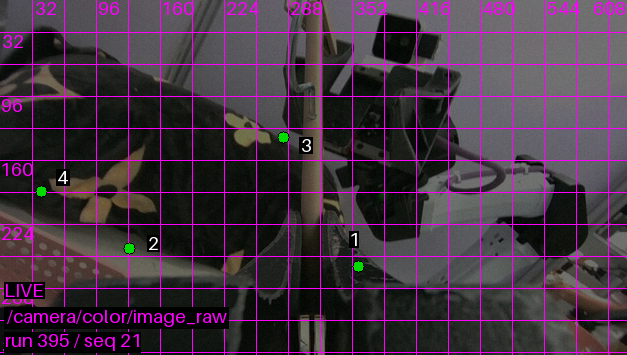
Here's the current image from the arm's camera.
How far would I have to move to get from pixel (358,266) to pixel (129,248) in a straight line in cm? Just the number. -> 51.0
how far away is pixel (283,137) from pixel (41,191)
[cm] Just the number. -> 52.8
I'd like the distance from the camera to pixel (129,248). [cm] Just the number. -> 48.7
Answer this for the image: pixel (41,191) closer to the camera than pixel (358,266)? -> No.
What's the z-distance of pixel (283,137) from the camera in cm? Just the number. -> 85.3
